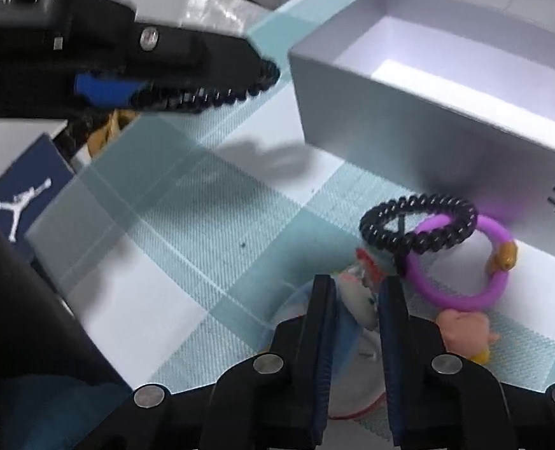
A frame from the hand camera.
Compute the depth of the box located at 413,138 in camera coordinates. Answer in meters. 0.160
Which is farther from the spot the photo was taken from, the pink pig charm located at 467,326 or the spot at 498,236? spot at 498,236
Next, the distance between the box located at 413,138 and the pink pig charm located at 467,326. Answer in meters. 0.083
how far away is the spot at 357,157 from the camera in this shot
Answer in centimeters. 20.0
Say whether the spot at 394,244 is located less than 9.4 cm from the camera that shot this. no
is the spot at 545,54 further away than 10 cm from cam yes
